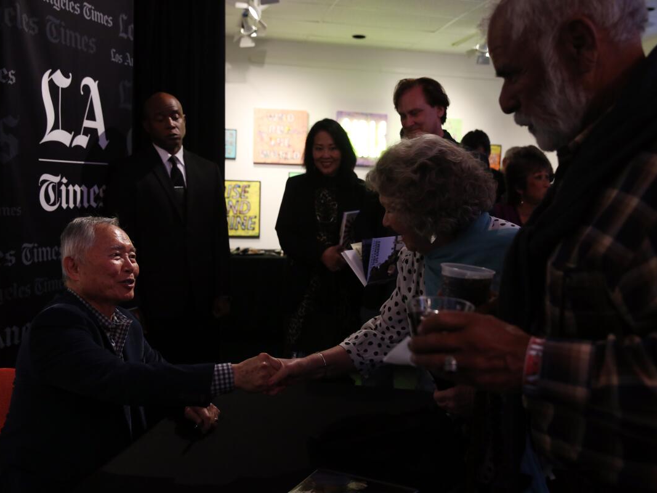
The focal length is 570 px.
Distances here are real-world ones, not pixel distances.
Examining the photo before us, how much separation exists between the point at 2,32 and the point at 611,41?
2.43 m

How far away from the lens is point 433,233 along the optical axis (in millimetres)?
1746

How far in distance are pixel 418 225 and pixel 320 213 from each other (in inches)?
65.6

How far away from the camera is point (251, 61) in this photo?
761 centimetres

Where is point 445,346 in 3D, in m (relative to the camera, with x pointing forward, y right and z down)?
(0.86, 0.18, 0.15)

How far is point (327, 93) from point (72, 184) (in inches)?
215

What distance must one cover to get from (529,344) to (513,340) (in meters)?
0.02

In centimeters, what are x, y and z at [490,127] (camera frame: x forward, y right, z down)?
(835, 241, -177)

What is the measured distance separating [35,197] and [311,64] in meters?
5.74

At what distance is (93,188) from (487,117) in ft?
21.7

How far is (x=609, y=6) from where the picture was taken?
0.90 meters

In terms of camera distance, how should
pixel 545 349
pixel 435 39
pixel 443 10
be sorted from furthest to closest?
pixel 435 39 > pixel 443 10 > pixel 545 349

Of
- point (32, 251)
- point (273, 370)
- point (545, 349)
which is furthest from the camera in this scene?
point (32, 251)

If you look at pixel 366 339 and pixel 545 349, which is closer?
pixel 545 349

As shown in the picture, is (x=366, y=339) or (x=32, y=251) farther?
(x=32, y=251)

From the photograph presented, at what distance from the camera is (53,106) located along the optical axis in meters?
2.71

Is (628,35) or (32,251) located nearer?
(628,35)

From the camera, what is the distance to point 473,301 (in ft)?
3.64

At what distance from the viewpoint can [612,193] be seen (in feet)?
2.85

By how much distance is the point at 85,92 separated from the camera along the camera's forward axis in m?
2.93

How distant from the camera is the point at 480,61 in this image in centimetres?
701

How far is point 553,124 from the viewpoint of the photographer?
1.01 meters

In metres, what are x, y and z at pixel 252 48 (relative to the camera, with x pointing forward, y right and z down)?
(7.56, -1.01, -2.63)
